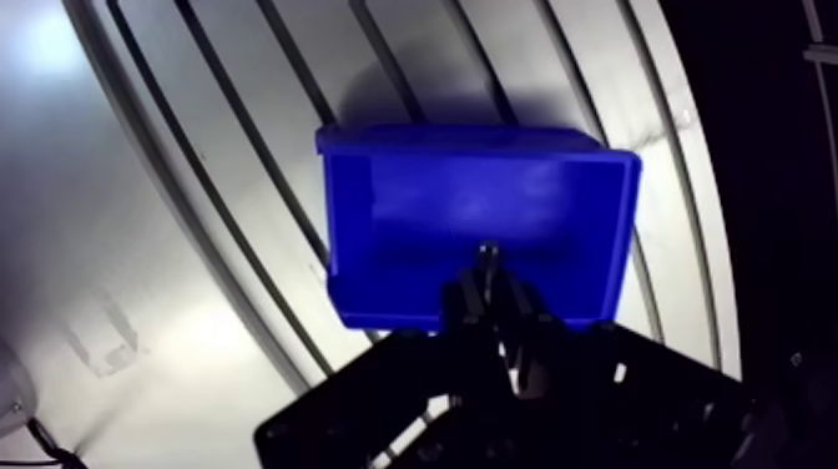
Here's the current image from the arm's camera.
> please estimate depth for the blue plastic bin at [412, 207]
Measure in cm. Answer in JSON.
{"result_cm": 30.8}
